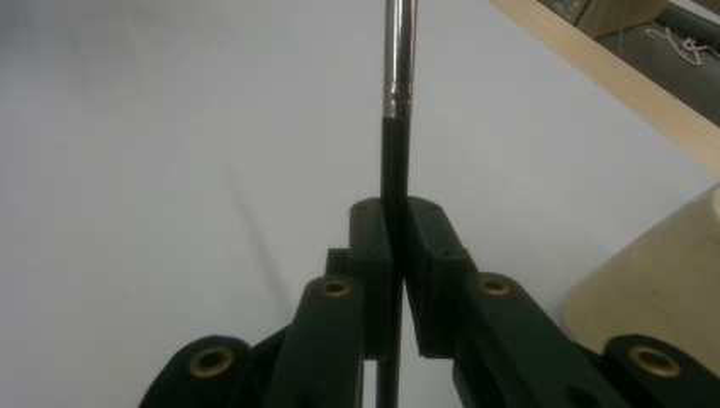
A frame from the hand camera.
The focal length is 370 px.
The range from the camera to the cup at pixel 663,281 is 5.6in.
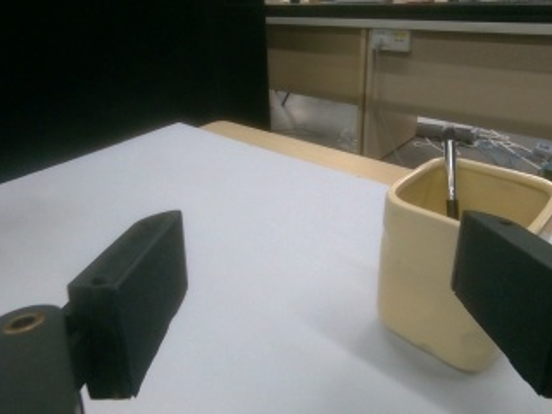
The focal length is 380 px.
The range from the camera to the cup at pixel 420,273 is 8.7in.
